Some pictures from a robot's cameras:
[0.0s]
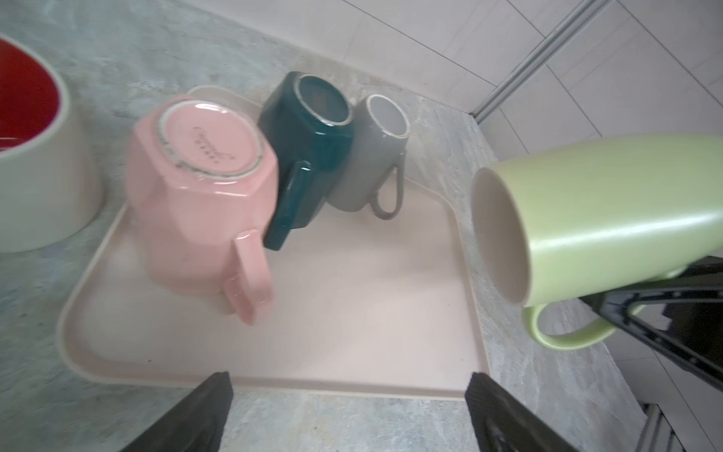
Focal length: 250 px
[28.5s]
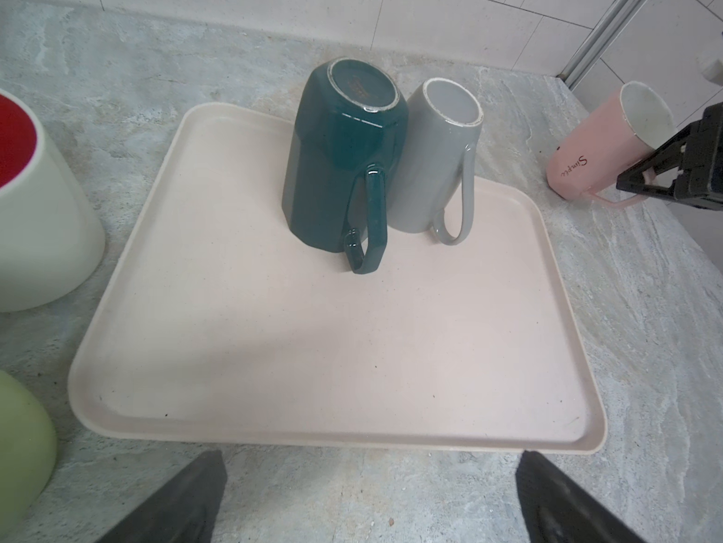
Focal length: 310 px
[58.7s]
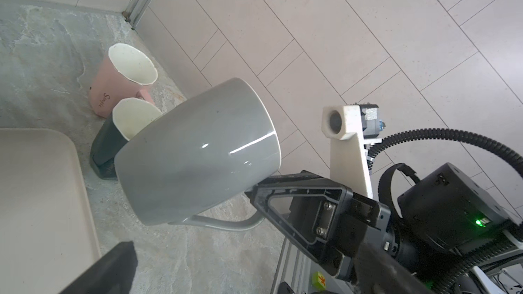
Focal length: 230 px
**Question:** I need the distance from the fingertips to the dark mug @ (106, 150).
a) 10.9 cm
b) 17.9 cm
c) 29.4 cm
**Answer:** c)

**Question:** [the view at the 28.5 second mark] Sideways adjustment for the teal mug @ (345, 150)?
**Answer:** 1.3 cm to the left

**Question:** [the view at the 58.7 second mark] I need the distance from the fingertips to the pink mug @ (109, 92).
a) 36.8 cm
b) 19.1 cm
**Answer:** a)

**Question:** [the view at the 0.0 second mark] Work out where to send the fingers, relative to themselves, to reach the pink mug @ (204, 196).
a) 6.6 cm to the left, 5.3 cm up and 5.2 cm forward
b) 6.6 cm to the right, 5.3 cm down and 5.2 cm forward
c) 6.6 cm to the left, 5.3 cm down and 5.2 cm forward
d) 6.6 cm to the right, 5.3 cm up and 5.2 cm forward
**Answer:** a)

